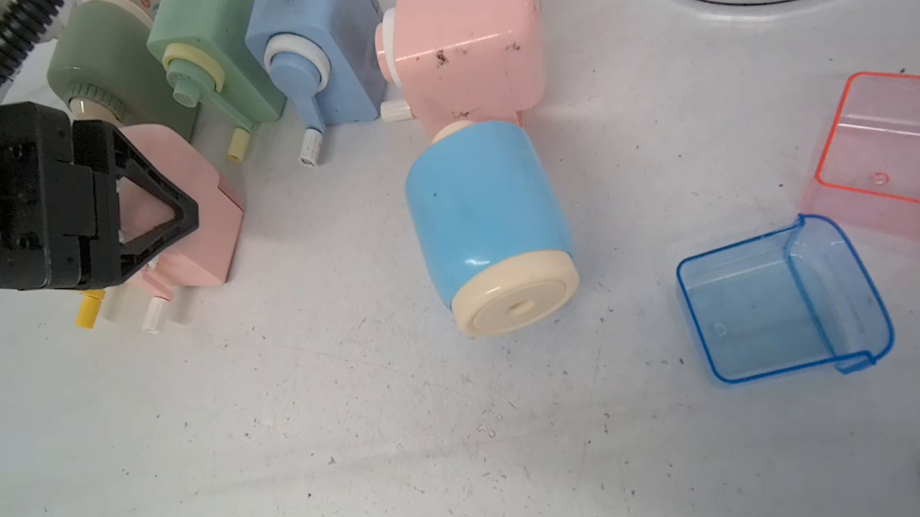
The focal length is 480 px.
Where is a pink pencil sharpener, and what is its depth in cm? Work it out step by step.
Location: (457, 41)
Opposite edges: (376, 48), (541, 32)
Size in pixels = √((541 − 376)² + (48 − 32)²) = 166 px
Real size ≈ 7.7 cm
Distance = focal length × real size / size in pixels = 480 × 7.7 / 166 = 22.3 cm
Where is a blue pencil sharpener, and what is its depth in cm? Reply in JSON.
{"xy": [314, 16], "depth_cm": 24.8}
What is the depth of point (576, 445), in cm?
21.9
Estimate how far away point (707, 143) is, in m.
0.238
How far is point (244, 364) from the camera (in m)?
0.293
